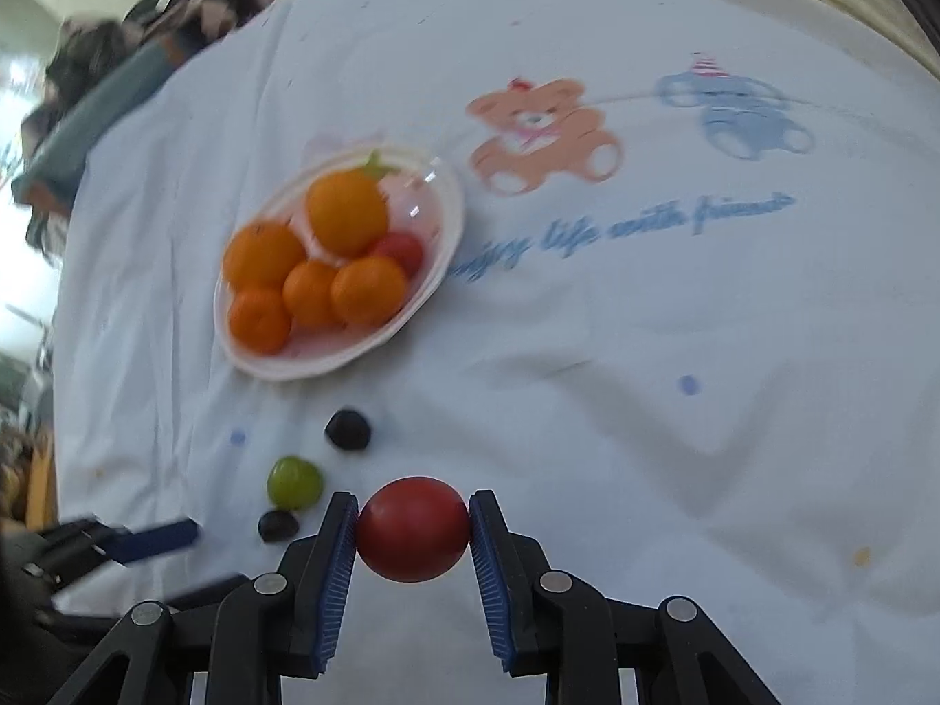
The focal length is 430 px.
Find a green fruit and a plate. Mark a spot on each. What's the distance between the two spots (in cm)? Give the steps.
Green fruit: at (294, 486), depth: about 22.3 cm
Plate: at (424, 195), depth: about 26.9 cm
Offset across the image: about 20.2 cm
Depth offset = 26.9 - 22.3 = 4.6 cm
Distance = sqrt(offset across the image^2 + depth offset^2) = sqrt(20.2^2 + 4.6^2) = 20.7 cm
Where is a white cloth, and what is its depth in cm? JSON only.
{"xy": [725, 400], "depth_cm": 15.8}
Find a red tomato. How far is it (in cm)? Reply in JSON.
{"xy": [413, 527], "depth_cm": 10.8}
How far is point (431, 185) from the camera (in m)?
0.263
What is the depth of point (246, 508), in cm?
24.6
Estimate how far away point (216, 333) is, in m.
0.305
